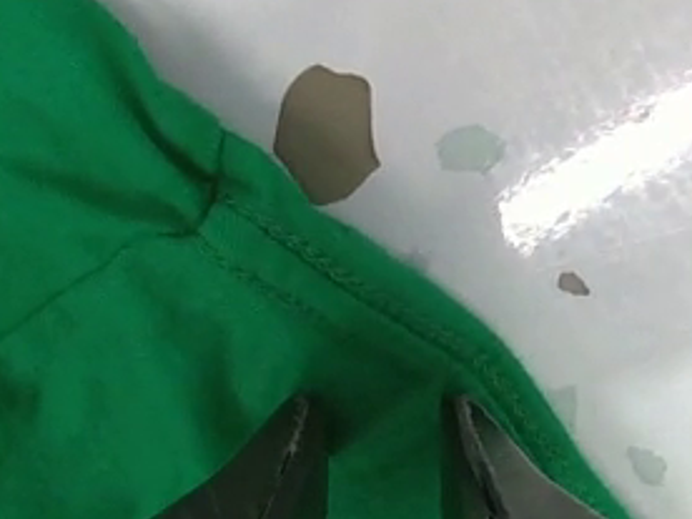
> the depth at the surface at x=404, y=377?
~14.8 centimeters.
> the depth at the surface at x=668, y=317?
~14.6 centimeters.
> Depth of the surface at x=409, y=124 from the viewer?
~13.5 centimeters.
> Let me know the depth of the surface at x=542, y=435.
~15.0 centimeters.
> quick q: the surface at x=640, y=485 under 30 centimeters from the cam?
Yes.
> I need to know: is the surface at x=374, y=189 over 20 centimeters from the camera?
No.
